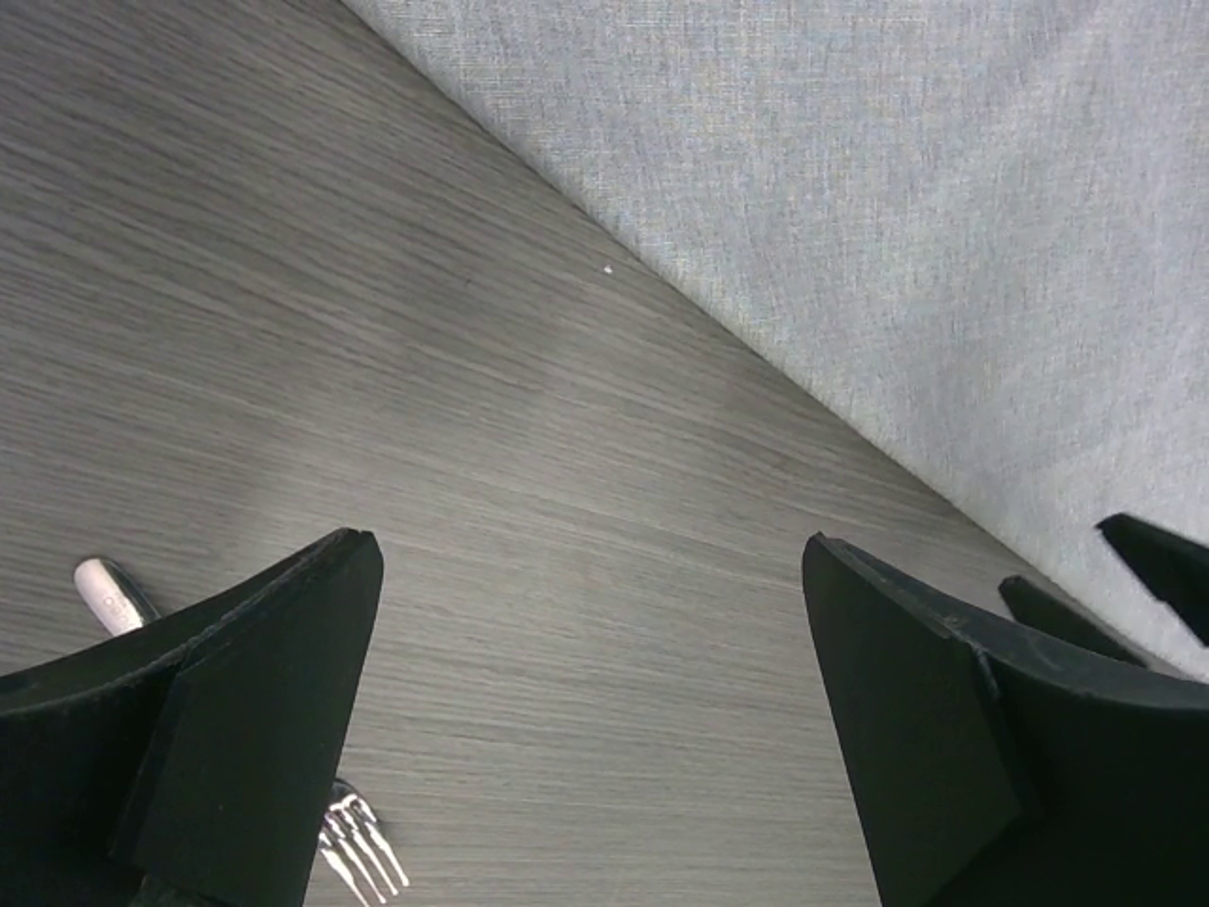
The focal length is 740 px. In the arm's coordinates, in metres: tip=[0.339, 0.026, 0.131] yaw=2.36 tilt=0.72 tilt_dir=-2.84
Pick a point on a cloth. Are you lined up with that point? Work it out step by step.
Cloth: at (937, 203)
Where the gripper would land if it went straight down: (461, 429)
Offset right in the image ≈ 0.198 m
Offset up in the image ≈ 0.080 m
Image right, in the arm's axes = (cos(yaw), sin(yaw)) = (cos(2.36), sin(2.36)) = (-0.710, 0.704)
Image up, in the arm's axes = (-sin(yaw), cos(yaw)) = (-0.704, -0.710)
Move = offset right · image right + offset up · image up = 0.198 · (-0.710, 0.704) + 0.080 · (-0.704, -0.710) = (-0.197, 0.083) m
Goal = tip + move = (0.339, 0.026) + (-0.197, 0.083) = (0.142, 0.109) m
Length of the move = √((-0.197)² + 0.083²) = 0.214 m
Lined up (within 0.02 m)? 0.214 ≥ 0.02, so no
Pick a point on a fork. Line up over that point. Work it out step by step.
Fork: at (350, 832)
Where the gripper would land if it went straight down: (461, 429)
Offset right in the image ≈ -0.049 m
Offset up in the image ≈ -0.156 m
Image right, in the arm's axes = (cos(yaw), sin(yaw)) = (cos(2.36), sin(2.36)) = (-0.710, 0.704)
Image up, in the arm's axes = (-sin(yaw), cos(yaw)) = (-0.704, -0.710)
Move = offset right · image right + offset up · image up = -0.049 · (-0.710, 0.704) + (-0.156) · (-0.704, -0.710) = (0.145, 0.076) m
Goal = tip + move = (0.339, 0.026) + (0.145, 0.076) = (0.484, 0.102) m
Length of the move = √(0.145² + 0.076²) = 0.164 m
Lined up already (within 0.02 m)? 0.164 ≥ 0.02, so no
